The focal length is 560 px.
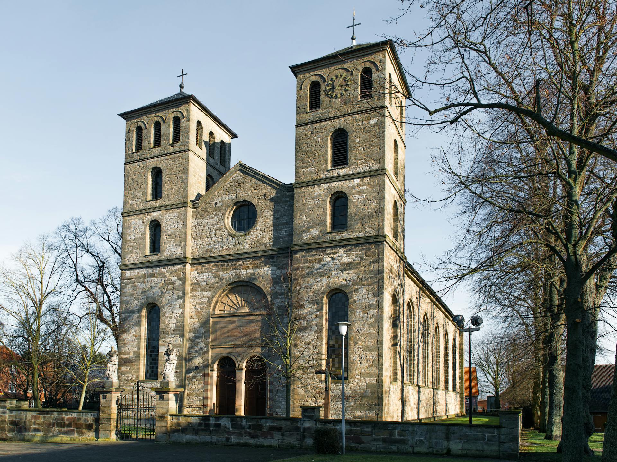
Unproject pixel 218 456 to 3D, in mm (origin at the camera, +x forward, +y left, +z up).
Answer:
(15414, 2454, -6169)

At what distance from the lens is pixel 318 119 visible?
82.6ft

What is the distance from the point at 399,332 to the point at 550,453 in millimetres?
7753

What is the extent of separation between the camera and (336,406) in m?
21.5

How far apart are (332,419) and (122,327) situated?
1456 cm

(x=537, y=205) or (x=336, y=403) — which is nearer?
(x=537, y=205)

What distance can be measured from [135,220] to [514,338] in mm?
18922

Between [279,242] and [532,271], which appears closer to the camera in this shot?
[532,271]

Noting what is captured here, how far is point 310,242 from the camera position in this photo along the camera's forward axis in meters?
23.6

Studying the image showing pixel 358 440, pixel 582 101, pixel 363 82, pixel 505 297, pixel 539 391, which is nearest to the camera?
pixel 582 101

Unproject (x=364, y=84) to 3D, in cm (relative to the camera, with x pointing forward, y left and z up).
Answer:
(2472, -247, 644)

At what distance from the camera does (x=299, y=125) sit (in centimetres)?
2559

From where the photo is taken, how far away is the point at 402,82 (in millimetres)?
27891

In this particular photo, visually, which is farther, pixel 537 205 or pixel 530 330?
pixel 530 330

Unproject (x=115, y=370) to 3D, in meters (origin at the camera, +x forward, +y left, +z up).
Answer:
(23.62, 8.10, -5.83)

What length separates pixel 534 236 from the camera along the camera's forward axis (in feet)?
60.2

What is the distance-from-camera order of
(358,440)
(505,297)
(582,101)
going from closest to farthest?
1. (582,101)
2. (358,440)
3. (505,297)

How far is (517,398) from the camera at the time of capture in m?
54.5

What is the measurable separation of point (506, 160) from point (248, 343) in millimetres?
13394

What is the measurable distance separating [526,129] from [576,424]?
22.6ft

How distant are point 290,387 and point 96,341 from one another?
12583 mm

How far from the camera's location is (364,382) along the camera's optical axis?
70.1 ft

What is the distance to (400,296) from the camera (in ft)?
81.3
